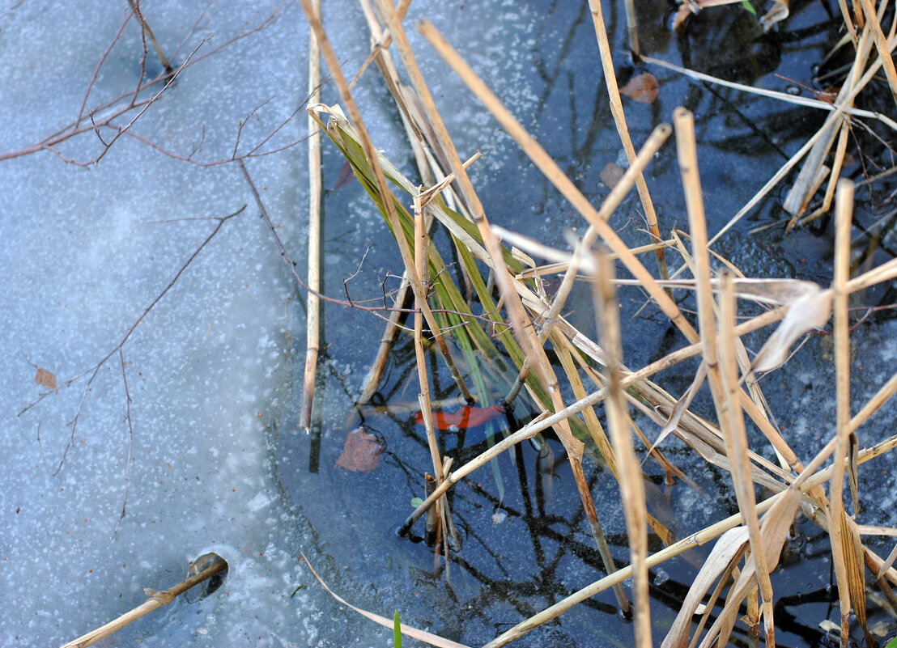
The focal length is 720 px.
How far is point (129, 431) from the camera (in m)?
0.761
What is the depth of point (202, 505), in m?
0.726
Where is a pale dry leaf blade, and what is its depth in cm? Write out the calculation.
Pixel: (681, 407)
Endpoints: (646, 458), (706, 363)
Size in the image = √((706 - 646)² + (458 - 363)²) = 112 px
Physical size ≈ 8.0 cm
Depth = focal length × physical size / size in the image = 720 × 8.0 / 112 = 51.4 cm
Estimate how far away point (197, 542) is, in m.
0.712
